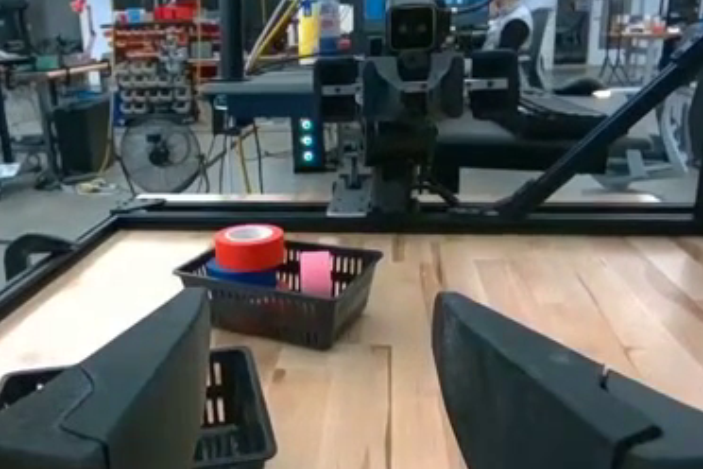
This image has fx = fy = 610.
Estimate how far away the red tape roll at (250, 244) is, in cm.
52.0
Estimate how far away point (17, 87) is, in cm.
384.8
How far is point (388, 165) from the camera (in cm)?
71.0
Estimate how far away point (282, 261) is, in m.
0.544
